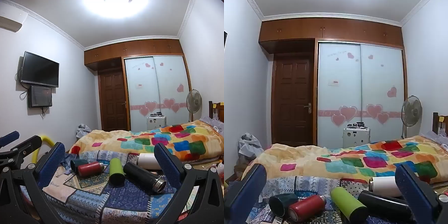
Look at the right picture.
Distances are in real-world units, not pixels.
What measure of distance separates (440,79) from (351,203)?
1839 millimetres

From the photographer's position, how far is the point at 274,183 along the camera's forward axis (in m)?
0.69

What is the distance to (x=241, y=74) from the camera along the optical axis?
1801 millimetres

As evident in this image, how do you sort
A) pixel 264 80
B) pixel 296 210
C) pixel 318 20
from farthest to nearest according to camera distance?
1. pixel 264 80
2. pixel 318 20
3. pixel 296 210

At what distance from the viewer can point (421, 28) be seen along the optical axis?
1.81 m

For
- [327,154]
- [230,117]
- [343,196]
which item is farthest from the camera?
[230,117]

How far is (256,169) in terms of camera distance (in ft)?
0.31

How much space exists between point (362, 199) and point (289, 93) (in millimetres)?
2767

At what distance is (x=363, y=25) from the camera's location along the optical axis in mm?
2374

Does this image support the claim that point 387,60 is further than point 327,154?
Yes

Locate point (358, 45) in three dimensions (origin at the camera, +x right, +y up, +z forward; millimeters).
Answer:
(371, 1124, 2406)

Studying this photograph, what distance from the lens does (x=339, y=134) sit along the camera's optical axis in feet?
7.85

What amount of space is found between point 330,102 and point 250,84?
4.254 feet

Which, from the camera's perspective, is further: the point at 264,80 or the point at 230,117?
the point at 264,80

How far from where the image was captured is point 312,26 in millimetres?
2309

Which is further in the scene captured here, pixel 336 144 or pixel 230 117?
pixel 336 144

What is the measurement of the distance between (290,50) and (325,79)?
3.557 ft

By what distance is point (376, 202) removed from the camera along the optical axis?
402 mm

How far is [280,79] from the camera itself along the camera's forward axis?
114.85 inches

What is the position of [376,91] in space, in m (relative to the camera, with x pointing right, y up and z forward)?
(0.653, 0.329, 2.421)

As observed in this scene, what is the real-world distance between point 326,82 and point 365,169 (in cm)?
174.3

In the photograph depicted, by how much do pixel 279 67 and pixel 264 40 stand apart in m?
0.75

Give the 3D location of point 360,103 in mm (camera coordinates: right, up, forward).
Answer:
(389, 138, 2412)
